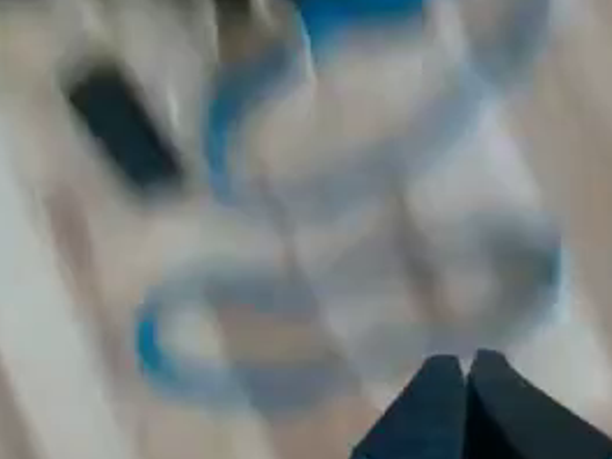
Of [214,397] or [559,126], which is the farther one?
[214,397]

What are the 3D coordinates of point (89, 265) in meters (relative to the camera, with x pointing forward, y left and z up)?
(0.306, 0.083, -0.014)

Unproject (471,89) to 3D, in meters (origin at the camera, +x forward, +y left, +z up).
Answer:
(0.270, -0.061, 0.051)

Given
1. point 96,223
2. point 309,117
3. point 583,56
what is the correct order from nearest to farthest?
point 583,56 → point 309,117 → point 96,223

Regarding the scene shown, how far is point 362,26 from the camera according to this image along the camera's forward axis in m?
0.279

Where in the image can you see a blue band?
[337, 142]

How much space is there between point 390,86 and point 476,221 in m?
0.059

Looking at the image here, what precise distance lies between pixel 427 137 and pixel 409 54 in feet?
0.103

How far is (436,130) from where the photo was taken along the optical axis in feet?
0.896

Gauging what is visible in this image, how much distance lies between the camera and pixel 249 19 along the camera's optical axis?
28.8cm

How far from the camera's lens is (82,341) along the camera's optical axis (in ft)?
1.007

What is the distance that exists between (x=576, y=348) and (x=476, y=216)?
60 millimetres

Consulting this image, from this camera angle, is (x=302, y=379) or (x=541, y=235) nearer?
(x=541, y=235)

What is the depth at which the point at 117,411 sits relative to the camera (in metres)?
0.304

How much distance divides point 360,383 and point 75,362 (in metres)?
0.114

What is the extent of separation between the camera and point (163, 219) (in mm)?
298

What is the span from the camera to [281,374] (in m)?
0.288

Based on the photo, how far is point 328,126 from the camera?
282mm
